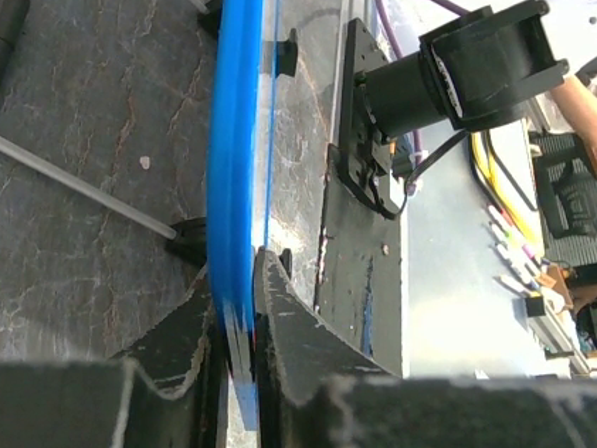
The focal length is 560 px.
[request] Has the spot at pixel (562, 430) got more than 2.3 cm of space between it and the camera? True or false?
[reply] True
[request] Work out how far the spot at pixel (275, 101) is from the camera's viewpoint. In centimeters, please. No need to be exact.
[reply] About 38 cm
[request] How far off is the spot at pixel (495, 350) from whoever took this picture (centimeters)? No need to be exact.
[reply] About 66 cm
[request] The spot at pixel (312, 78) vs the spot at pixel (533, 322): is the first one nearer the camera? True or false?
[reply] True
